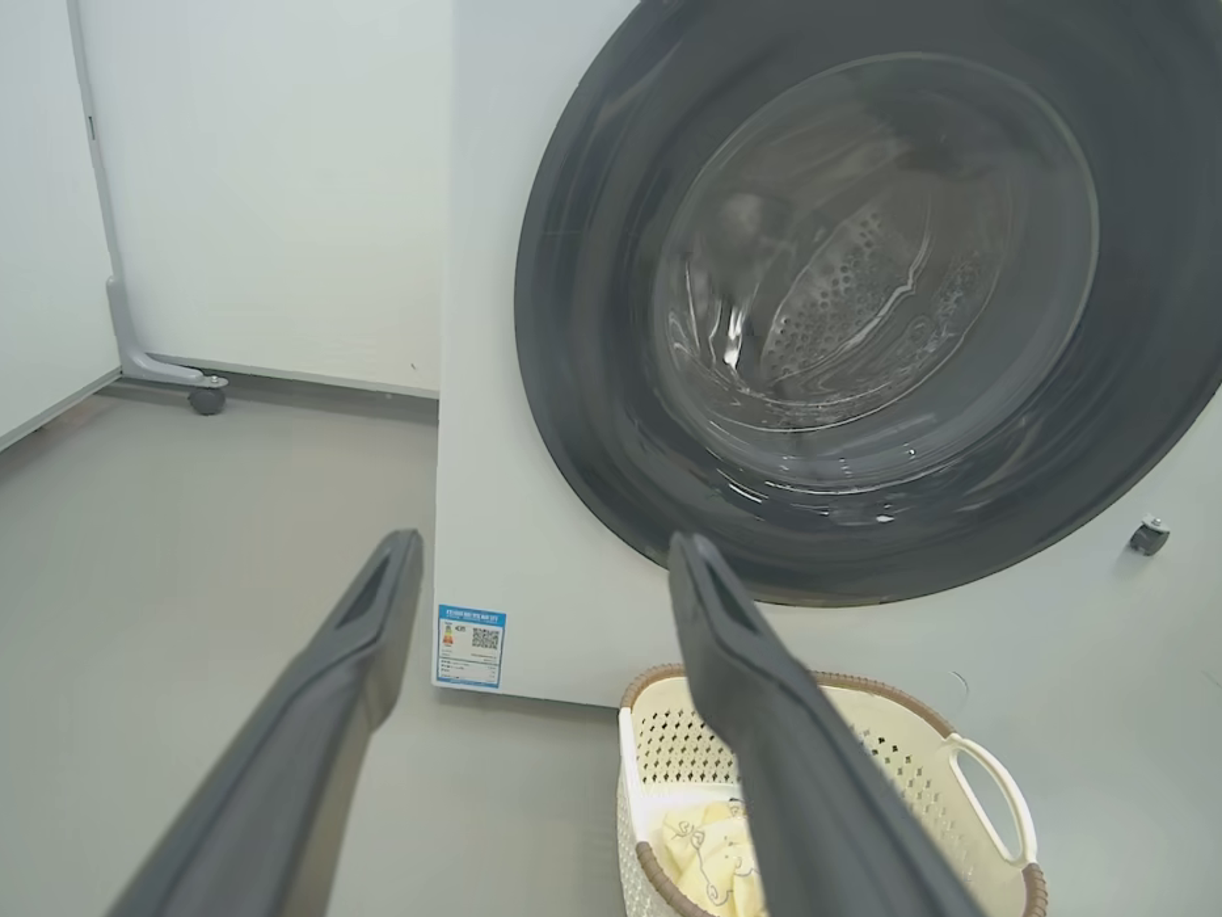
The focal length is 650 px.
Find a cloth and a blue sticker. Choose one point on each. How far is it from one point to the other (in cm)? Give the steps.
Cloth: pixel (709, 863), depth ≈ 47.8 cm
Blue sticker: pixel (471, 627), depth ≈ 61.4 cm
Gap across the image ≈ 23.9 cm
Depth gap = 61.4 - 47.8 = 13.6 cm
Total distance = √(gap across the image² + depth gap²) = √(23.9² + 13.6²) = 27.5 cm
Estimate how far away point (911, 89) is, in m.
0.39
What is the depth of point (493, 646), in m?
0.62
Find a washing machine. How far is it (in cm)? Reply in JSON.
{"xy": [867, 234], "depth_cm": 46.9}
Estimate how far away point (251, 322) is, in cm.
114.8
